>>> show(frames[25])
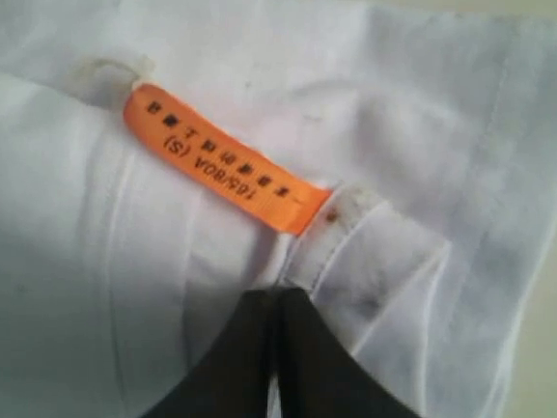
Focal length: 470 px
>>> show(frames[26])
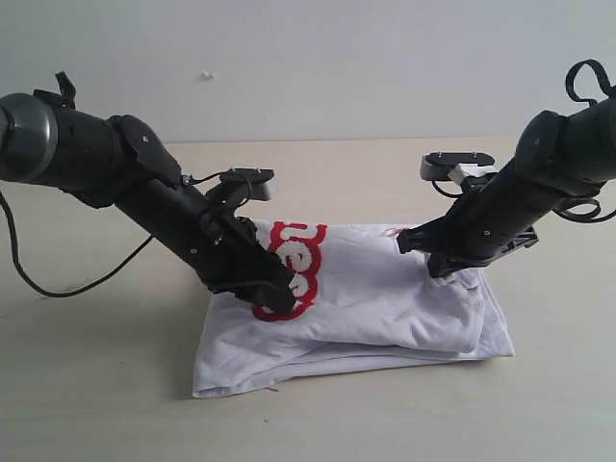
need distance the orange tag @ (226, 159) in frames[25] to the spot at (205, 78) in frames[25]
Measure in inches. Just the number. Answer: 1.0
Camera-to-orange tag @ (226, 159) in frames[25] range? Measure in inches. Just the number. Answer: 4.3
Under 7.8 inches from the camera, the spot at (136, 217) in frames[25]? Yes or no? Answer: Yes.
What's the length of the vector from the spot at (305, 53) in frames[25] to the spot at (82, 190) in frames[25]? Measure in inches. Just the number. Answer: 2.6
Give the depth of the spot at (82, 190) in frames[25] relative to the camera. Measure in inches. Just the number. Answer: 4.4
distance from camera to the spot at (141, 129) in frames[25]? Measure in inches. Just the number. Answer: 4.3
